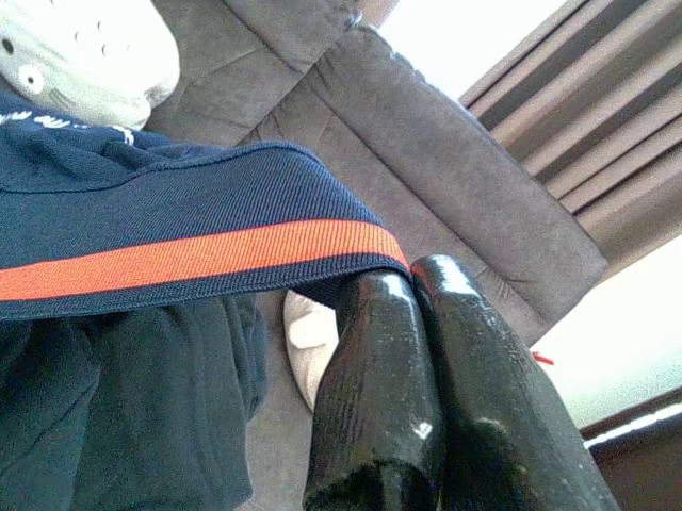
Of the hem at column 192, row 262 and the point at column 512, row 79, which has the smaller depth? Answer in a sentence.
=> The nearer one is the hem at column 192, row 262.
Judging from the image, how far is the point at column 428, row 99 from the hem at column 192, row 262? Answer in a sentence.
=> It comes to 91.6 centimeters.
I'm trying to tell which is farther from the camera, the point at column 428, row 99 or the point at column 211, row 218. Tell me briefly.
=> Looks like the point at column 428, row 99.
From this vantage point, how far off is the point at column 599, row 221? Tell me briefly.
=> Roughly 106.8 centimeters from the viewpoint.
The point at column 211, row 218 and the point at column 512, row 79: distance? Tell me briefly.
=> Somewhere around 116.2 centimeters.
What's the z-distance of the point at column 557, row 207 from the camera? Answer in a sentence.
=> It's about 99.7 centimeters away.
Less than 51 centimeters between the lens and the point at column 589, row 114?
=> no
